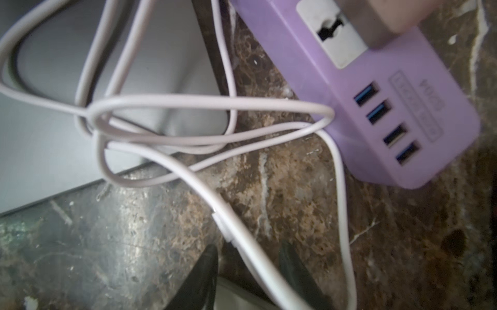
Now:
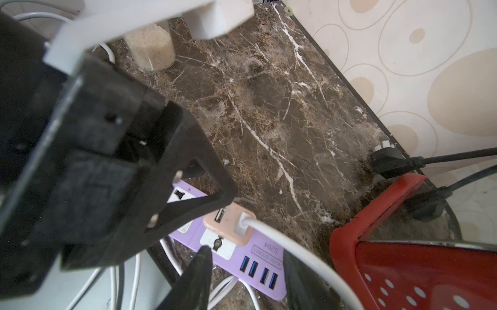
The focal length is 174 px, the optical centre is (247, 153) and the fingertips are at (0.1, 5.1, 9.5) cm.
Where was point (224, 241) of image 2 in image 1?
[345, 29]
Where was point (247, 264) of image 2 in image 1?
[371, 98]
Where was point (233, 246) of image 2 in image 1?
[359, 48]
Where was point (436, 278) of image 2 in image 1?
out of view
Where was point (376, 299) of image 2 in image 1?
out of view
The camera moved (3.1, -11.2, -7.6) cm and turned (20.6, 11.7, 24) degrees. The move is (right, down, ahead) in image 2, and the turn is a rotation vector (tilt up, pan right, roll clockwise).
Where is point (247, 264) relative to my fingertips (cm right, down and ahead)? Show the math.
Same point in image 1: (371, 98)
Lens distortion: small
Without the rotation = (371, 98) rotated by (-20.6, -11.7, -24) degrees = (302, 132)
Disparity in y = 132 - 264 = -132 px
Pixels from centre = 132 - 153 = -21 px
Depth = (focal length * move down - pixels from centre * move ahead) / disparity = (174 * (-11.2) - (-21) * (-7.6)) / (-132) = (-1948.8 - 159.6) / (-132) = -2108.4 / (-132) = 16.0 cm
Right of the camera ≈ 0.0 cm
Down from the camera ≈ 9.5 cm
Offset = (right, down, depth) - fingertips = (0.0, 9.5, 16.0) - (0.1, 5.1, 9.5) = (-0.1, 4.4, 6.5) cm
Between the fingers? no
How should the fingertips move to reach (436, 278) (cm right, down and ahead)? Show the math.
Same point in image 1: out of view, so can't triangulate
Depth ≈ 11.3 cm
Right of the camera ≈ 12.3 cm
Down from the camera ≈ 7.6 cm
Offset = (right, down, depth) - fingertips = (12.3, 7.6, 11.3) - (0.1, 5.1, 9.5) = (12.2, 2.5, 1.8) cm
Between the fingers? no
